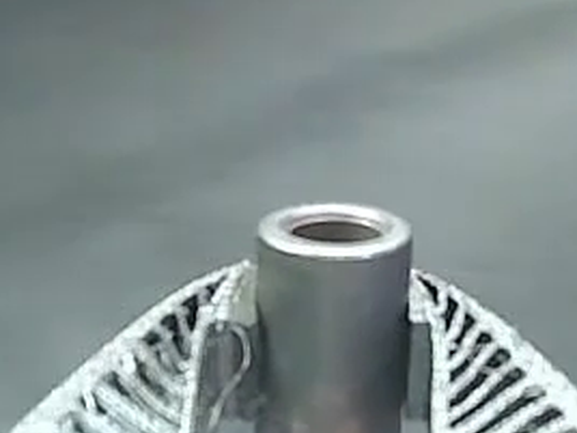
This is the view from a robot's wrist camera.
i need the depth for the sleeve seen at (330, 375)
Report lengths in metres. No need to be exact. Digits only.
0.12
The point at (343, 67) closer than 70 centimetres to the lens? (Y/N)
Y
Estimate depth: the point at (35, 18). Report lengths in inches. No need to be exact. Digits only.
11
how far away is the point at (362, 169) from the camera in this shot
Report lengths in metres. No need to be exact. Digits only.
0.25
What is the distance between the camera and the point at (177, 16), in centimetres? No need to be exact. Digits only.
27
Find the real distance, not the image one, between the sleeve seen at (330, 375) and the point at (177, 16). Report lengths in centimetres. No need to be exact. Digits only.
18
